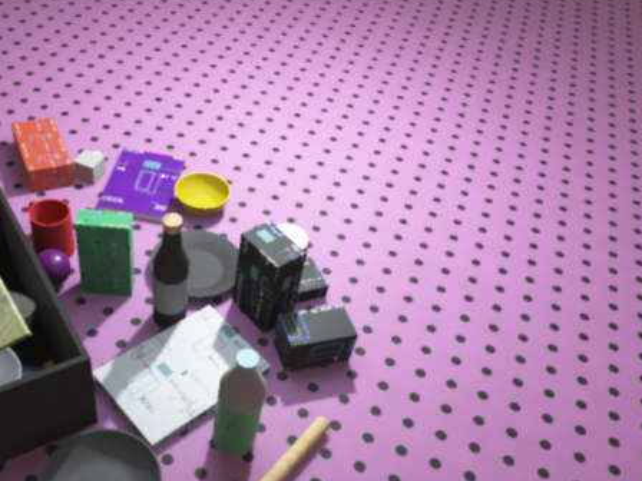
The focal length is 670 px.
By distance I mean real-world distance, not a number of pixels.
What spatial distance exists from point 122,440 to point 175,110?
92.0cm

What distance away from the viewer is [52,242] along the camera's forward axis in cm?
116.8

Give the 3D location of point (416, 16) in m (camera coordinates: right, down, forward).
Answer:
(0.291, -0.705, 2.232)

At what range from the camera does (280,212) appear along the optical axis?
142.4 cm

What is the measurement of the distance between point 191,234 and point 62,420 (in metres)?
0.481

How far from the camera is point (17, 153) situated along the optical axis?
4.619ft

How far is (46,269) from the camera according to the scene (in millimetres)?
1117

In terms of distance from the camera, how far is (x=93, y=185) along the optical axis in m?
1.379

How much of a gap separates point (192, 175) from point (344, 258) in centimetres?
36.3

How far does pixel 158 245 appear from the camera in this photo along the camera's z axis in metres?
1.256

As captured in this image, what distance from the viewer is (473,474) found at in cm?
105.3

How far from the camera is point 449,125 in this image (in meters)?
1.791

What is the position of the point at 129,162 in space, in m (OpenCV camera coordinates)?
(-0.417, -0.170, 1.428)

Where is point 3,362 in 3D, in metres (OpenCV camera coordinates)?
(-0.473, 0.181, 0.936)

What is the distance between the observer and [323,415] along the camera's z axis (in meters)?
1.076
